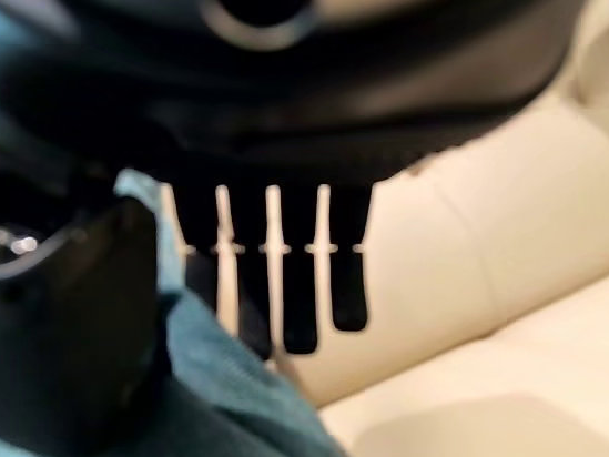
Question: Is the spot at 334,320 more distant from the camera than 6 cm? Return a boolean.
Answer: true

Question: What distance separates the spot at 77,292 from the spot at 82,405? Report lengths in cm. Use a full sentence.
Answer: As the crow flies, the spot at 77,292 to the spot at 82,405 is 2.3 cm.

Question: How far off is the spot at 82,405 from whoever took this picture? Report lengths in cm. Use a full sentence.
Answer: The spot at 82,405 sits 5.5 cm from the camera.

Question: Estimate how far from the lens the spot at 53,436 is. Report lengths in cm. Use a full sentence.
Answer: In this image, the depth of the spot at 53,436 is roughly 5.5 cm.

Question: From the viewpoint of this shot, is the spot at 446,4 under 2 cm away? Return a boolean.
Answer: false

Question: Camera-to-spot at 164,408 range? Report lengths in cm. Use a full sentence.
Answer: Seen from the camera, the spot at 164,408 lies at a depth of 7.2 cm.

Question: The spot at 334,320 to the spot at 446,4, how far? Report lengths in cm. Use a full sentence.
Answer: Between the spot at 334,320 and the spot at 446,4, the distance is 10.9 cm.

Question: which one is more distant the spot at 270,296 or the spot at 77,292
Use a full sentence.
Answer: Checking the spot at 270,296 against the spot at 77,292, the farther from the camera turns out to be the spot at 270,296.

